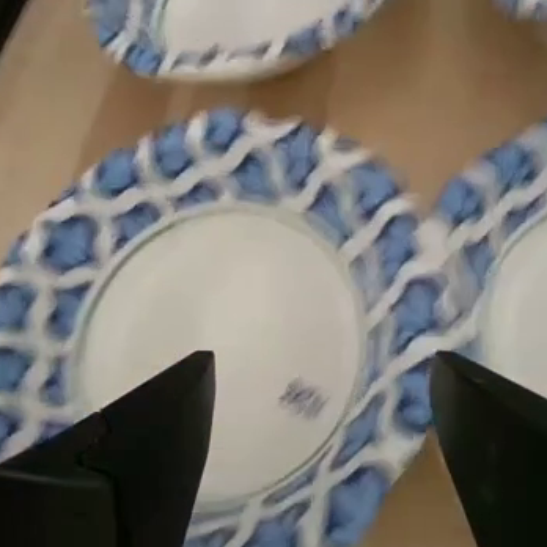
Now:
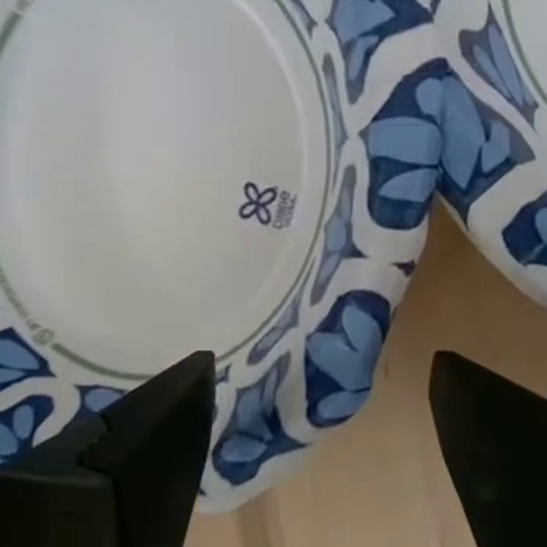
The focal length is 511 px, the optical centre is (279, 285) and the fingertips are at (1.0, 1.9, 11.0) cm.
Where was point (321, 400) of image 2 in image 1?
[335, 526]
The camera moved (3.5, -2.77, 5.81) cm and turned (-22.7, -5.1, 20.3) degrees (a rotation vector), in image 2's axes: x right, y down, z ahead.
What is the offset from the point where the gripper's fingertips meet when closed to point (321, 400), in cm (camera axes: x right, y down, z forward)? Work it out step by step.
Match in image 1: (335, 526)
Lens distortion: small
Corrected for the turn = (335, 526) rotated by (22.7, 5.1, -20.3) degrees = (415, 275)
Shift in y = 275 - 400 = -125 px
Pixels from centre = 275 - 285 = -10 px
Depth = (focal length * move down - pixels from centre * move ahead) / shift = (511 * (-2.77) - (-10) * 5.81) / (-125) = (-1415.47 - (-58.1)) / (-125) = -1357.37 / (-125) = 10.9 cm
Right of the camera = (x - centre x) * depth / focal length = (321 - 279) * 10.9 / 511 = 0.9 cm
Down from the camera = (y - centre y) * depth / focal length = (400 - 285) * 10.9 / 511 = 2.5 cm
Offset = (right, down, depth) - fingertips = (0.9, 2.5, 10.9) - (1.0, 1.9, 11.0) = (-0.1, 0.6, -0.1) cm
If I closed now, would that point be between the fingertips? yes
